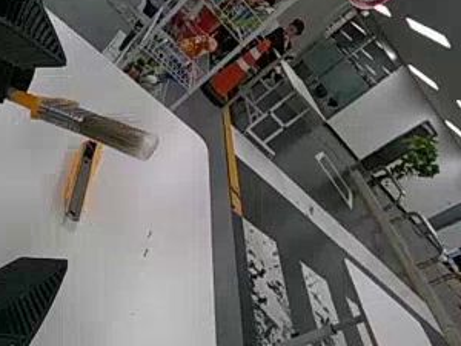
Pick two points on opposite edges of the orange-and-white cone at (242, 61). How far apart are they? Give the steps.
True size ≈ 61.6 cm
Endpoints: (216, 91), (259, 43)
Apparent size = √((259 − 216)² + (91 − 43)²) = 64 px
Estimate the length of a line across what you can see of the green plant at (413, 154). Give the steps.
True size ≈ 79.1 cm
Endpoints: (413, 137), (415, 176)
Apparent size = √((415 − 413)² + (176 − 137)²) = 39 px
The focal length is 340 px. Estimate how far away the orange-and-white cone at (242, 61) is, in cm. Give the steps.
Distance from the camera = focal length × true size / apparent size = 340 × 61.6 / 64 = 327.2 cm
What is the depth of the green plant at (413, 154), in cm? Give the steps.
Distance from the camera = focal length × true size / apparent size = 340 × 79.1 / 39 = 689.6 cm
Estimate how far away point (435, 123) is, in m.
6.357
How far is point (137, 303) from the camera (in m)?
0.414
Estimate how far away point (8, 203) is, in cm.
36.9
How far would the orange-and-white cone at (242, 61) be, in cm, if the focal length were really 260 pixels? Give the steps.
Distance from the camera = focal length × true size / apparent size = 260 × 61.6 / 64 = 250.2 cm
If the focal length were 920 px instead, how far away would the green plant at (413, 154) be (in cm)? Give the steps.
Distance from the camera = focal length × true size / apparent size = 920 × 79.1 / 39 = 1865.9 cm
